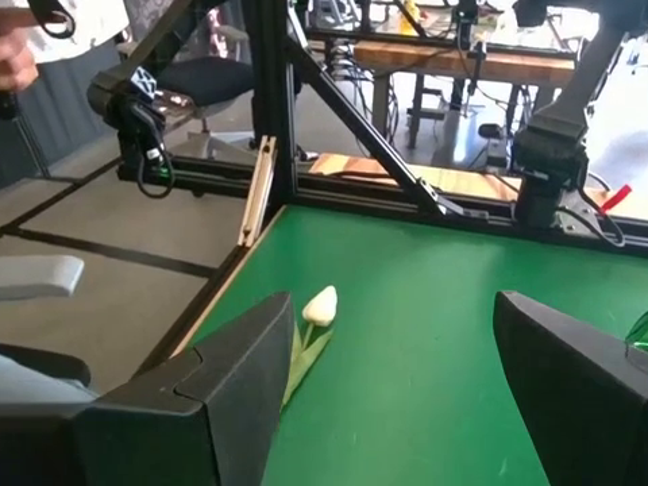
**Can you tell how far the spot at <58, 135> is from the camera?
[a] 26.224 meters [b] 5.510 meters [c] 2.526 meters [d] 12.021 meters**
c

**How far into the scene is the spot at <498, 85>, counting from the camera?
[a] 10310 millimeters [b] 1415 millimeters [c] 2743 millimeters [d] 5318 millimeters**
b

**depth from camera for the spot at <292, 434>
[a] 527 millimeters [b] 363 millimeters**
b

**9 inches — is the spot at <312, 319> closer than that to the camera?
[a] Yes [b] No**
b

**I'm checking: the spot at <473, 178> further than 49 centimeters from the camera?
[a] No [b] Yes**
b

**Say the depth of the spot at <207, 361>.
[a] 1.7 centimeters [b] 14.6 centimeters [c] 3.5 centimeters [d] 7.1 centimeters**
d

